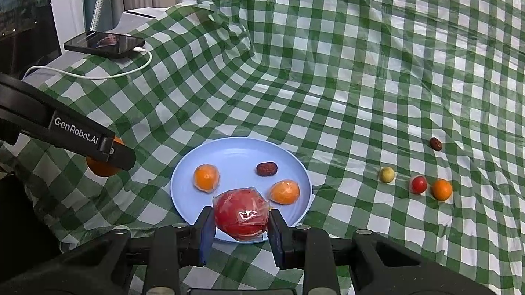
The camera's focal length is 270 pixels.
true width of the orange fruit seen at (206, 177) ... 3.6 centimeters.
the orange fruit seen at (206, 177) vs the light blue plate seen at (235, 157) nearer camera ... The orange fruit.
